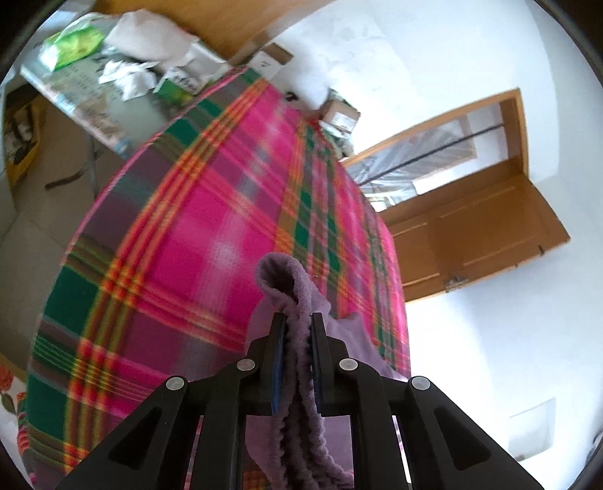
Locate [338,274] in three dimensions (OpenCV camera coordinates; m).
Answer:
(0.063, 0.025, 0.376)

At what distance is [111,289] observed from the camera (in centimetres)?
11.7

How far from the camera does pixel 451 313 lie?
1.46 meters

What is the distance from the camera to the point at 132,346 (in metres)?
0.12

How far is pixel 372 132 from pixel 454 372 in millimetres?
1763

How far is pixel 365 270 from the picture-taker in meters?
0.48

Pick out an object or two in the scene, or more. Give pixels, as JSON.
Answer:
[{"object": "cluttered side table", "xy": [116, 114]}]

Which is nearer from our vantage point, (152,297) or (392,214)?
(152,297)

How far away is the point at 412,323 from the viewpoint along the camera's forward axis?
1645 millimetres

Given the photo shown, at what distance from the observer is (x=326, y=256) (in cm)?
36.4

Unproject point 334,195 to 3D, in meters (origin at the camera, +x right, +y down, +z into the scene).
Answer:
(0.073, -0.136, 0.482)

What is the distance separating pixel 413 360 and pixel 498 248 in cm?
105.0

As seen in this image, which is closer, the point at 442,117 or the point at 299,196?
the point at 299,196

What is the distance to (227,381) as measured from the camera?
69 millimetres

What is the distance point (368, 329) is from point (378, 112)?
1.35m

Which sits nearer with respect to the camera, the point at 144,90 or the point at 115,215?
the point at 115,215

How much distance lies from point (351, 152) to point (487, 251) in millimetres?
1177

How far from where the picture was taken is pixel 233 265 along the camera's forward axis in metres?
0.21
